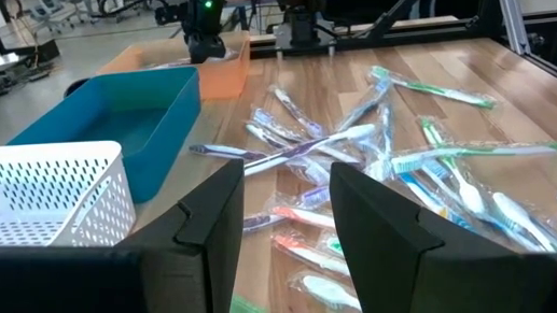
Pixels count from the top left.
How far must the jaws travel forward to reach the level of the white basket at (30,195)? 228 millimetres
What lateral correction lines the TCP up with the white basket? left: 256 millimetres
In the end effector frame, what up/down move lines me up with the white basket? down: 147 millimetres
